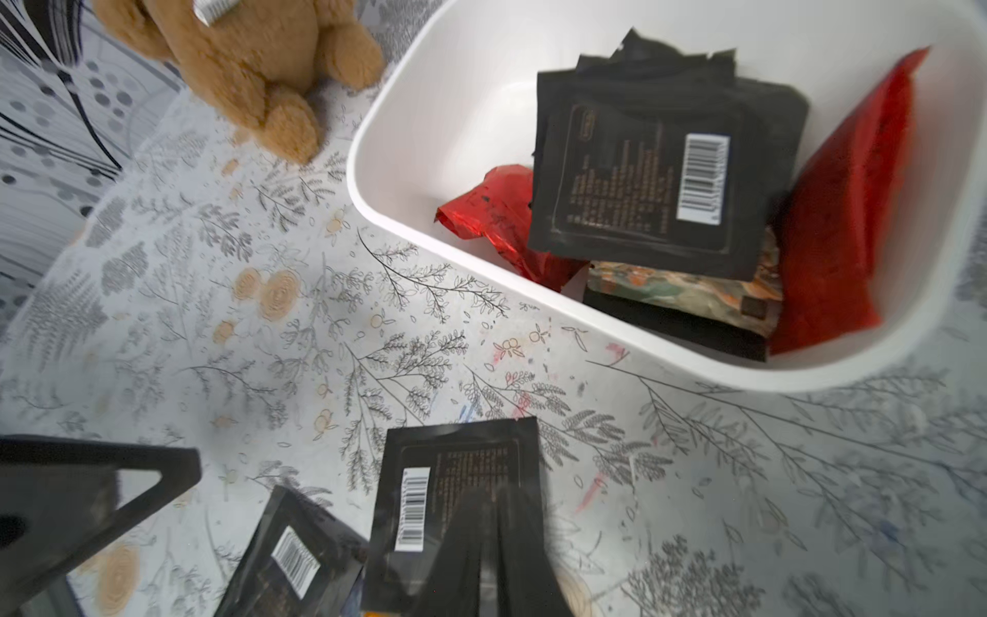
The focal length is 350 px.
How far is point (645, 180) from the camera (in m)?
0.143
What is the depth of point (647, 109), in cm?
15.2
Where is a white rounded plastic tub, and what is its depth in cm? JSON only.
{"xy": [450, 119], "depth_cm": 24.0}
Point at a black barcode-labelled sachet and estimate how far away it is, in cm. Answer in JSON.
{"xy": [707, 148], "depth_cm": 13.9}
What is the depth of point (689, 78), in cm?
15.6
